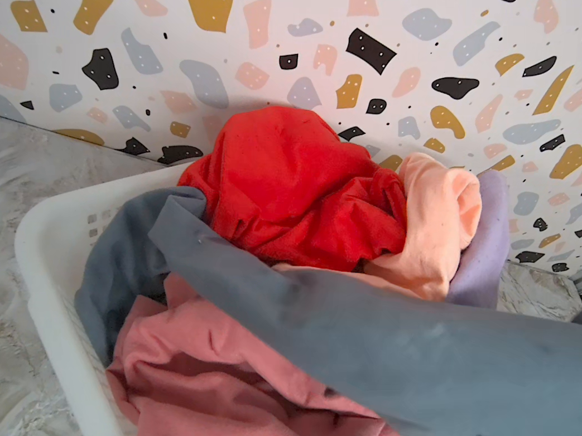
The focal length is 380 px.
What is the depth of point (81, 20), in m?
0.327
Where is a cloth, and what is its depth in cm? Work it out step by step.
Position in the image: (302, 201)
Edges: (217, 138), (380, 254)
Size in the image = sqrt((380 - 217)^2 + (254 - 138)^2) = 200 px
Actual size ≈ 16.2 cm
Depth = focal length * actual size / size in the image = 380 * 16.2 / 200 = 30.8 cm
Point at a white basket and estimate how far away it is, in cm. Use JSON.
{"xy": [60, 229], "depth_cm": 25.8}
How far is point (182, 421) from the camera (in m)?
0.208
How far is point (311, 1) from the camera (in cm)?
32.9
